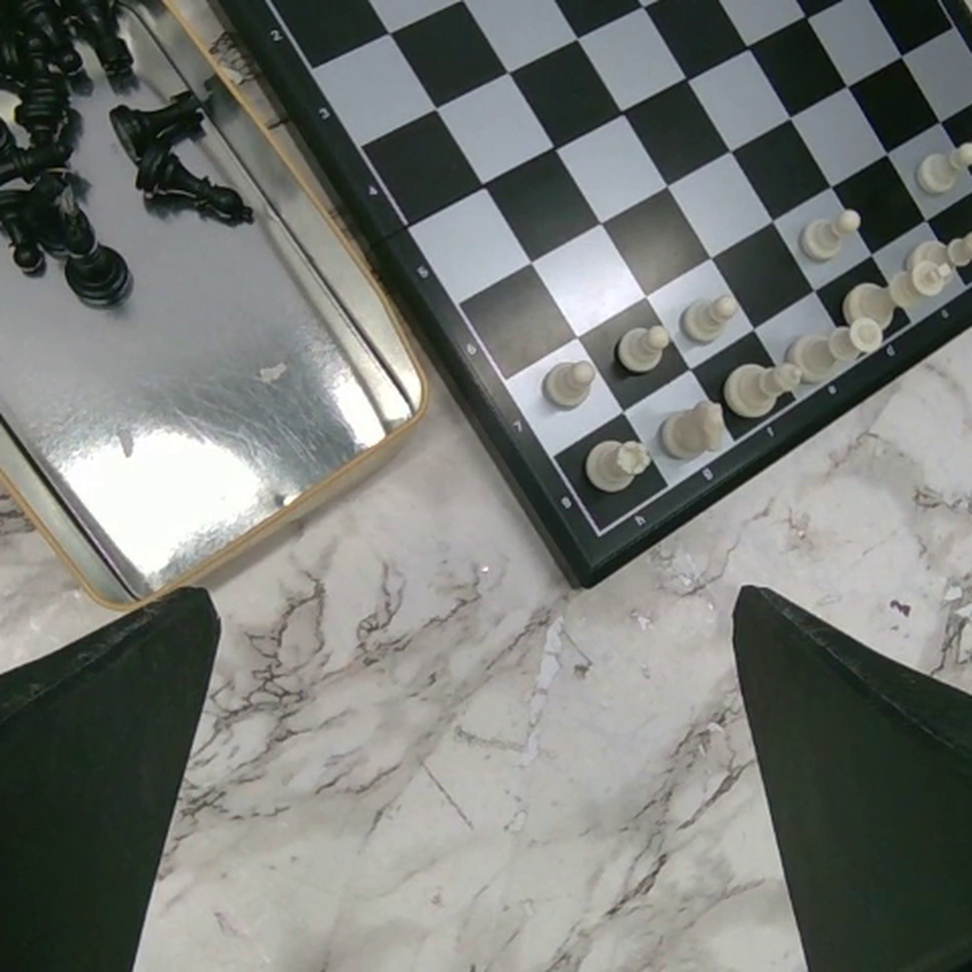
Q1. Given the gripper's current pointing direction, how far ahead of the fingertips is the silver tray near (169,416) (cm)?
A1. 13.0 cm

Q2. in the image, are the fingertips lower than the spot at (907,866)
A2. no

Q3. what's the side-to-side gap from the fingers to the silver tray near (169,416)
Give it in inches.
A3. 4.3 in left

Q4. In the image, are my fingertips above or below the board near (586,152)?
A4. below

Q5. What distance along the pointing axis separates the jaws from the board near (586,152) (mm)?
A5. 225 mm

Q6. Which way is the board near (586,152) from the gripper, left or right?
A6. right

